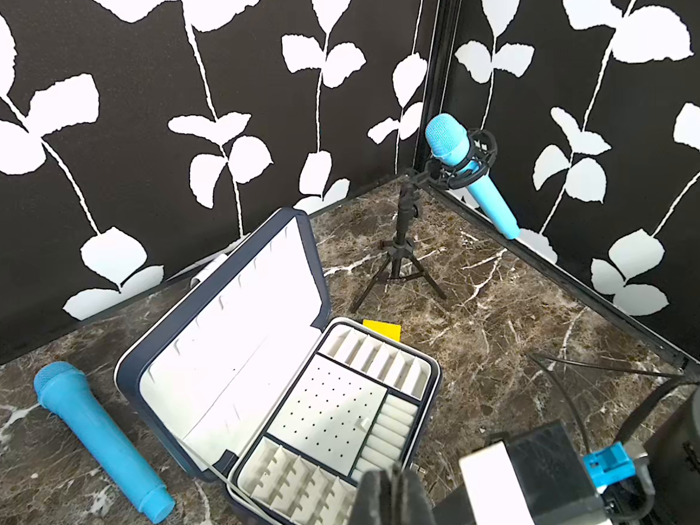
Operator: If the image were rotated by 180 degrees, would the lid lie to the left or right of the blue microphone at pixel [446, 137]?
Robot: Right.
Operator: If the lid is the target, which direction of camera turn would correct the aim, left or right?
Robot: Left.
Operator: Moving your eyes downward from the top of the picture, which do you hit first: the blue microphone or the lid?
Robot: The blue microphone.
